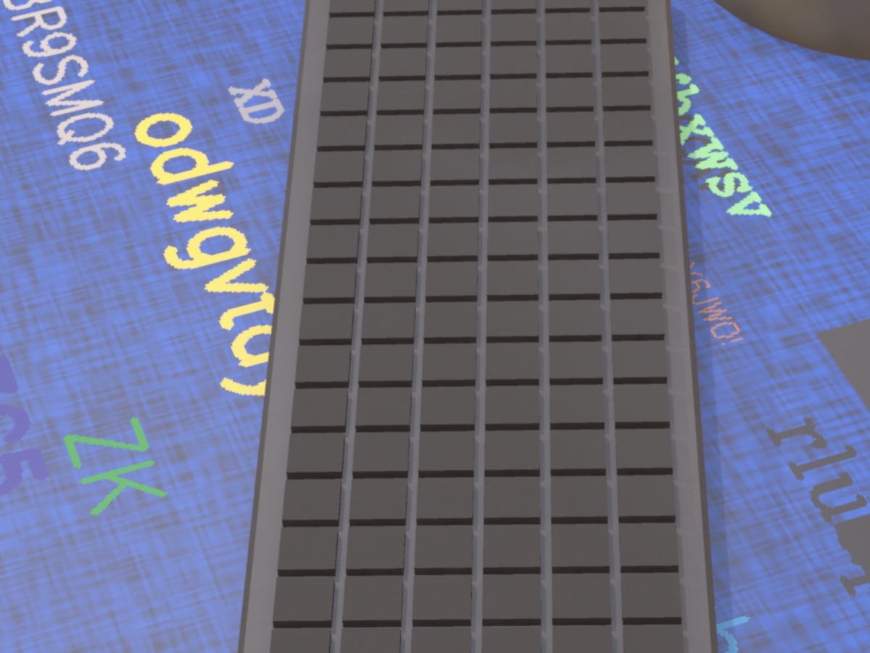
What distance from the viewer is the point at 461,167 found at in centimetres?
86.2

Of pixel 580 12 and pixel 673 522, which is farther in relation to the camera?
pixel 580 12

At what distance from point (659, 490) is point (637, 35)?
21.9 centimetres

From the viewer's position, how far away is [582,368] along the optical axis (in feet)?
2.586

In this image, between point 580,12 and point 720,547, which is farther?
point 580,12

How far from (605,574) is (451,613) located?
0.044 metres

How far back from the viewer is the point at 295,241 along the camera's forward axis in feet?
2.762

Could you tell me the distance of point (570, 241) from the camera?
832mm

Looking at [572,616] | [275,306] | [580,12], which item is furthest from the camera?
[580,12]

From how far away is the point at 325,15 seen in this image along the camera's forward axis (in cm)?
93.4

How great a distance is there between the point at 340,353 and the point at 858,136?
210 millimetres

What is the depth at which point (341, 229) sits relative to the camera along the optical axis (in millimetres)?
841

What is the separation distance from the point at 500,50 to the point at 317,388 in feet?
0.571

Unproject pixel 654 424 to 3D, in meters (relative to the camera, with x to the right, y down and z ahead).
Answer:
(0.064, 0.029, 0.771)

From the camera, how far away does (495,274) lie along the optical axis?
82.2cm

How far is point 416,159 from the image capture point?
866 mm

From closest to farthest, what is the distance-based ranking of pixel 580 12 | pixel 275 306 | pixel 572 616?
pixel 572 616, pixel 275 306, pixel 580 12

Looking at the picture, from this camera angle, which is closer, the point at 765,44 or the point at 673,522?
the point at 673,522

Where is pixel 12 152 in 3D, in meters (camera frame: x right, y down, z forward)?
(-0.145, -0.060, 0.906)

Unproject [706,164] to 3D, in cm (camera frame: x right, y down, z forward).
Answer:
(9.1, -5.4, 88.5)

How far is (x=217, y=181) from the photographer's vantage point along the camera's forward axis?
889mm

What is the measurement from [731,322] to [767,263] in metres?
0.031

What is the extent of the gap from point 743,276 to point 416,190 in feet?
0.357
